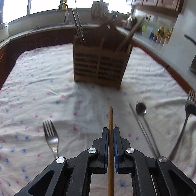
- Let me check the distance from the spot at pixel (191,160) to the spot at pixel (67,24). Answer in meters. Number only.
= 1.809
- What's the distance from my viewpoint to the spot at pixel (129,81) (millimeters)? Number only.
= 349
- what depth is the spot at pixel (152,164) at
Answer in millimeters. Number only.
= 56
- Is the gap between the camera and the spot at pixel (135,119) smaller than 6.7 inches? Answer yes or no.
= no
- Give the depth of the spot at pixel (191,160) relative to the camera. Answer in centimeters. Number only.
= 14.8
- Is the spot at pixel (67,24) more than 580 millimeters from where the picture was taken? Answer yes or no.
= yes
